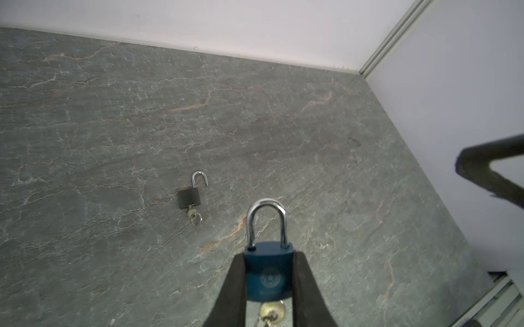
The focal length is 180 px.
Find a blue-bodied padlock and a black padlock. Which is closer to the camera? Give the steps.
Blue-bodied padlock: pixel (268, 257), depth ≈ 8.8 cm
Black padlock: pixel (188, 195), depth ≈ 31.0 cm
Compare the depths: 8.8 < 31.0
Answer: blue-bodied padlock
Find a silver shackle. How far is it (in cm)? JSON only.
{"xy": [199, 172], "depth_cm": 34.2}
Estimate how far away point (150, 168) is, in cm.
32.1
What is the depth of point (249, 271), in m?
0.087
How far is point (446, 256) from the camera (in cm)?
44.5
